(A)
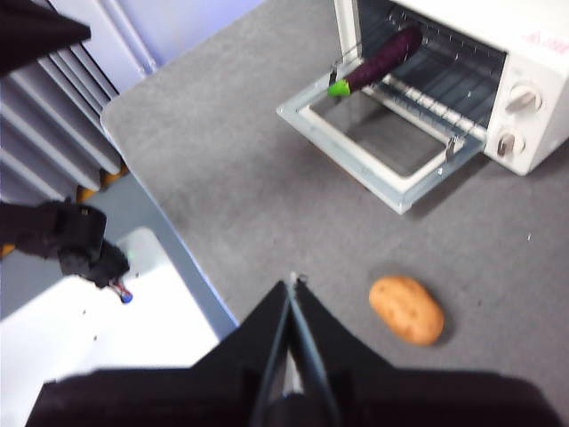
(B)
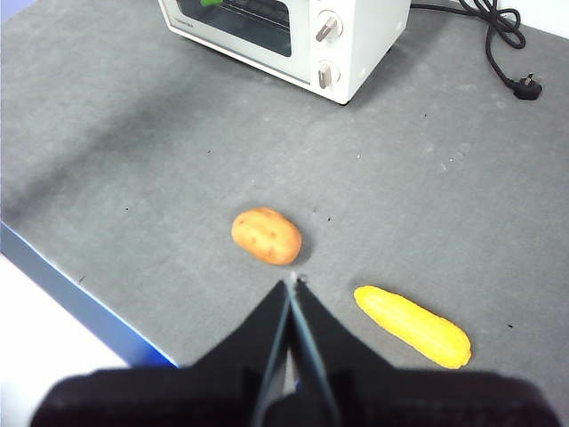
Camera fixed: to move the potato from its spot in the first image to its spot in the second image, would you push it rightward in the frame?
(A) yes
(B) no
(B) no
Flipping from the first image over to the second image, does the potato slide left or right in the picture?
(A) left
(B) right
(A) left
